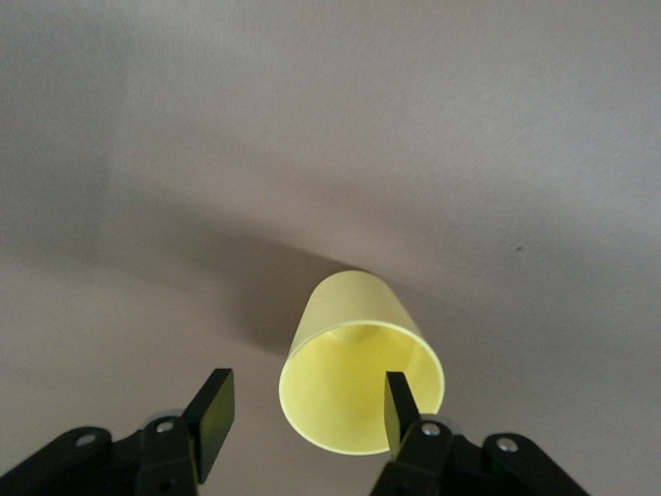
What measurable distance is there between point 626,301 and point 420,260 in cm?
14.2

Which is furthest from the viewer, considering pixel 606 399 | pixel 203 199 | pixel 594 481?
pixel 594 481

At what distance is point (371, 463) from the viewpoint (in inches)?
12.06

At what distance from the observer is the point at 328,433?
0.629 feet

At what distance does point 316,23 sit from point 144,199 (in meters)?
0.14

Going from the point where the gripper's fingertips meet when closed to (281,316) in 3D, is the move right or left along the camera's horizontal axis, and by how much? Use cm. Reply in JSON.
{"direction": "left", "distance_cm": 2.4}

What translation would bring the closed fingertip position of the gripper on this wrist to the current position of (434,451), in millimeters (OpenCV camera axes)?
(37, -10, -60)

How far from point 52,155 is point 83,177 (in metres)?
0.02

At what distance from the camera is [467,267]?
0.25m

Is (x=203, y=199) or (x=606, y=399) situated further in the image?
(x=606, y=399)

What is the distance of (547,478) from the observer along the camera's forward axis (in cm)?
9.3

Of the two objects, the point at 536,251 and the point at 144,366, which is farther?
the point at 144,366

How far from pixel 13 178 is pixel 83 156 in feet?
0.14

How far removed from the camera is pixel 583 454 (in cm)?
30.8

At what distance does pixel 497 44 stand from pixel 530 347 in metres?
0.19

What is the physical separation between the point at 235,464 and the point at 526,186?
0.28m

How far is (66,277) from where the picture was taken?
250mm

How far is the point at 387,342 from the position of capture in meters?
0.24

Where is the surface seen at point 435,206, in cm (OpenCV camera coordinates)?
(6.0, -2.8, 23.8)

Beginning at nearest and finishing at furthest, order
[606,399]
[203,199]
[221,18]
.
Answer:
[221,18] < [203,199] < [606,399]

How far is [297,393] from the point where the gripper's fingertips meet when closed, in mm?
34

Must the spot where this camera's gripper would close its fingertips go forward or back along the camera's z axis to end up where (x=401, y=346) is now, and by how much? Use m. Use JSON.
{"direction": "forward", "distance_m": 0.066}

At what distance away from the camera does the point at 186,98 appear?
0.21 metres

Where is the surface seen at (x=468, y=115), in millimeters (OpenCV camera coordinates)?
(74, -76, 220)

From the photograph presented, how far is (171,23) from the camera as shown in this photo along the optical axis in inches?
7.98

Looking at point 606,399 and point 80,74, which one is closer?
point 80,74

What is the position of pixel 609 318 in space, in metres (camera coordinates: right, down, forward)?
(0.186, 0.045, 0.267)
